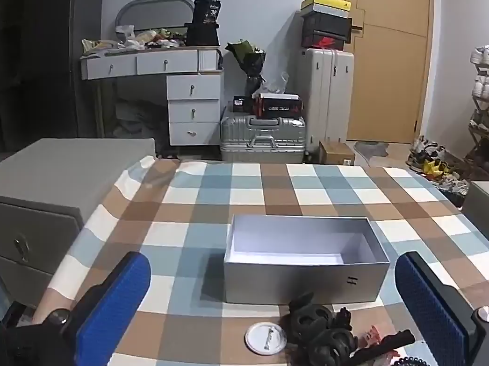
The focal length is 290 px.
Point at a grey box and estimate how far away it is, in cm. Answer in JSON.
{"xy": [353, 268], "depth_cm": 28.9}
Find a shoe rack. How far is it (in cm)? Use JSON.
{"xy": [488, 70], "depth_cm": 131.6}
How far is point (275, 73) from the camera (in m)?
2.143
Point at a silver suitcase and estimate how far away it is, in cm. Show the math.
Pixel: (249, 138)
Endpoints: (220, 137), (304, 139)
Apparent size = √((304 − 220)² + (139 − 137)²) = 84 px
True size ≈ 47.2 cm
Depth = focal length × true size ÷ apparent size = 290 × 47.2 ÷ 84 = 163.0 cm
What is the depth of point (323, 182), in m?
0.628
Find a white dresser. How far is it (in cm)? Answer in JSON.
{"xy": [195, 79], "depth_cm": 165.5}
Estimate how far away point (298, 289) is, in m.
0.298
